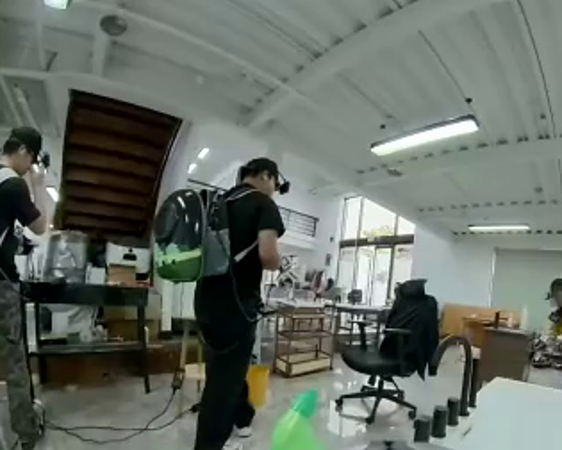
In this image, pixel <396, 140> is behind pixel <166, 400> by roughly 2.5 ft.
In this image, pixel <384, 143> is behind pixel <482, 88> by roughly 2.5 ft.
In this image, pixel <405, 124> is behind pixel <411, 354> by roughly 3.7 ft.
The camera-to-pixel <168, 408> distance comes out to 5.5 ft.
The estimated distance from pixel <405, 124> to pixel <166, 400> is 10.9 ft.
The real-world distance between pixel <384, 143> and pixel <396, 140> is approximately 0.5 ft.
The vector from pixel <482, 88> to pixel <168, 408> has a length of 11.4 ft.
